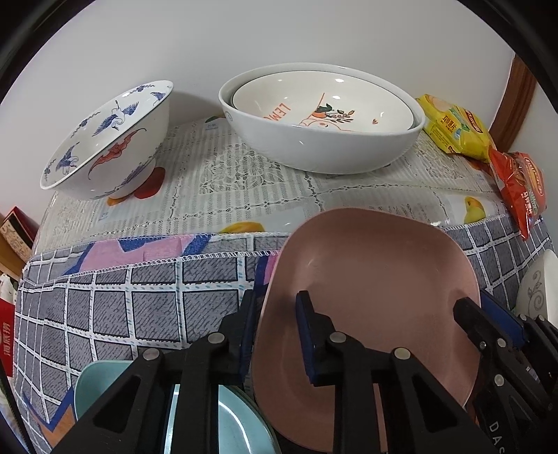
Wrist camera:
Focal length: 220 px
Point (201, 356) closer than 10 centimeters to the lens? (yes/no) Yes.
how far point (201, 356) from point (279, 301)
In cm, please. Close to 6.0 centimeters.
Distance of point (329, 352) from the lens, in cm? 7.5 centimeters or so.
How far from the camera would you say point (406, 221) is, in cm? 12.9 centimeters from the camera.
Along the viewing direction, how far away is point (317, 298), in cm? It's roughly 13.1 centimeters from the lens.
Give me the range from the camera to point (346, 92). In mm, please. 211 millimeters or so.
